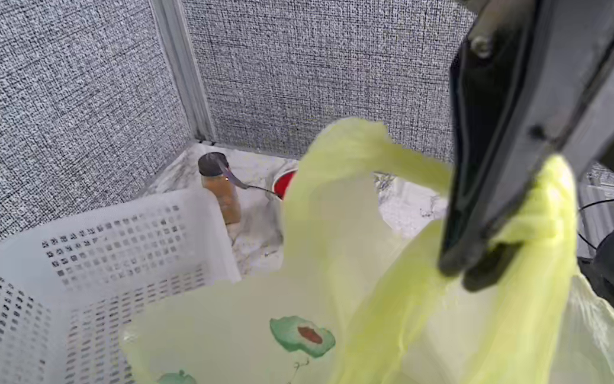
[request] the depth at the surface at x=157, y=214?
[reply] 54.8 centimetres
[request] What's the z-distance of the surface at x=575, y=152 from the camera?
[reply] 7.1 centimetres
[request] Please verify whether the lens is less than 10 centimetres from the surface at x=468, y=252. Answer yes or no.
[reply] yes
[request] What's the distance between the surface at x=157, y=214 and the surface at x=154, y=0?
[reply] 38.4 centimetres
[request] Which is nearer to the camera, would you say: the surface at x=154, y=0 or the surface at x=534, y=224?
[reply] the surface at x=534, y=224
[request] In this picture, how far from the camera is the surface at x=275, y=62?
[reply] 75.7 centimetres
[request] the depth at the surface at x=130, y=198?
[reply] 73.3 centimetres
